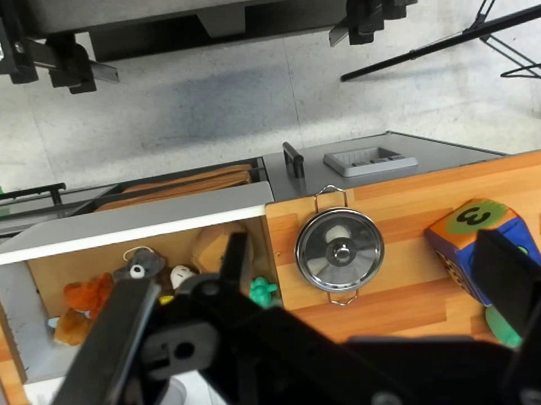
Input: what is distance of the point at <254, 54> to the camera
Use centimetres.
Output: Roughly 101.0 cm.
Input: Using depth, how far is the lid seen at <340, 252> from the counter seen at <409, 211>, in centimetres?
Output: Roughly 10.1 cm in a straight line.
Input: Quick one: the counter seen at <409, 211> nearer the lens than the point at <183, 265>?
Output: Yes
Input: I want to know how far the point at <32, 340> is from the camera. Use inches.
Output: Estimated at 22.4 in.
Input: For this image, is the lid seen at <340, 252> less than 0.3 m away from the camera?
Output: No
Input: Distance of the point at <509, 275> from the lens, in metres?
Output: It's 0.131 m away.
